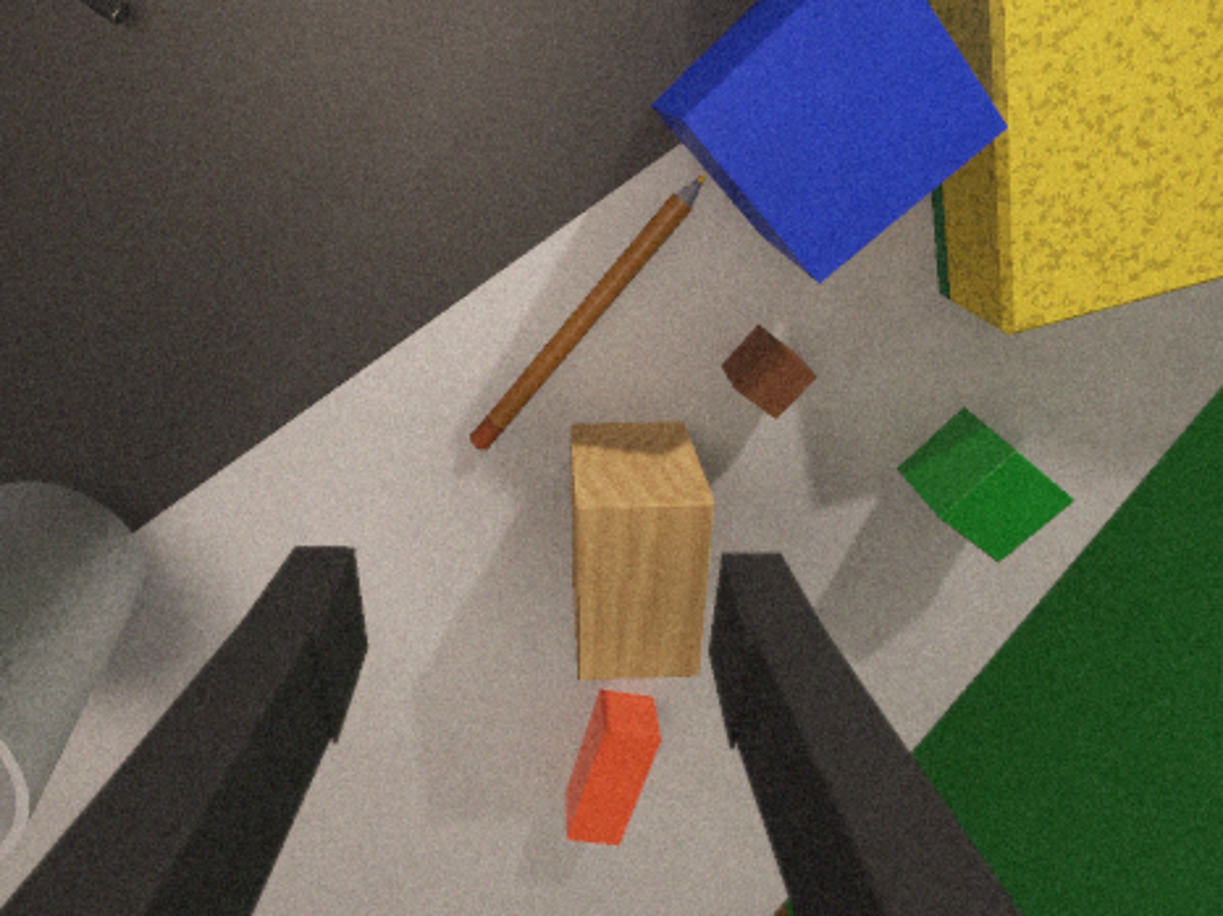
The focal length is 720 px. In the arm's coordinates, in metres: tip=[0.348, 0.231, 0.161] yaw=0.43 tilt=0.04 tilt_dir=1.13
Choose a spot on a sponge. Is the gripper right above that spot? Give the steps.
Sponge: at (1111, 90)
Where the gripper would land: (541, 376)
Offset right in the image ≈ 0.130 m
Offset up in the image ≈ 0.085 m
Image right, in the arm's axes = (cos(yaw), sin(yaw)) = (cos(0.43), sin(0.43)) = (0.909, 0.417)
Image up, in the arm's axes = (-sin(yaw), cos(yaw)) = (-0.417, 0.909)
Move = offset right * image right + offset up * image up = 0.130 * (0.909, 0.417) + 0.085 * (-0.417, 0.909) = (0.083, 0.131) m
Goal = tip + move = (0.348, 0.231) + (0.083, 0.131) = (0.431, 0.362) m
Distance to move = sqrt(0.083^2 + 0.131^2) = 0.155 m
Lined up (within 0.02 m)? 0.155 >= 0.02, so no
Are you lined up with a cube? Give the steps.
Cube: at (767, 371)
Where the gripper would land: (541, 376)
Offset right in the image ≈ 0.067 m
Offset up in the image ≈ 0.007 m
Image right, in the arm's axes = (cos(yaw), sin(yaw)) = (cos(0.43), sin(0.43)) = (0.909, 0.417)
Image up, in the arm's axes = (-sin(yaw), cos(yaw)) = (-0.417, 0.909)
Move = offset right * image right + offset up * image up = 0.067 * (0.909, 0.417) + 0.007 * (-0.417, 0.909) = (0.058, 0.034) m
Goal = tip + move = (0.348, 0.231) + (0.058, 0.034) = (0.406, 0.265) m
Distance to move = sqrt(0.058^2 + 0.034^2) = 0.067 m
Lined up (within 0.02 m)? 0.067 >= 0.02, so no
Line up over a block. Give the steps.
Block: at (639, 549)
Where the gripper would land: (541, 376)
Offset right in the image ≈ 0.028 m
Offset up in the image ≈ -0.034 m
Image right, in the arm's axes = (cos(yaw), sin(yaw)) = (cos(0.43), sin(0.43)) = (0.909, 0.417)
Image up, in the arm's axes = (-sin(yaw), cos(yaw)) = (-0.417, 0.909)
Move = offset right * image right + offset up * image up = 0.028 * (0.909, 0.417) + (-0.034) * (-0.417, 0.909) = (0.040, -0.019) m
Goal = tip + move = (0.348, 0.231) + (0.040, -0.019) = (0.388, 0.212) m
Distance to move = sqrt(0.040^2 + (-0.019)^2) = 0.044 m
Lined up already (within 0.02 m)? 0.044 >= 0.02, so no
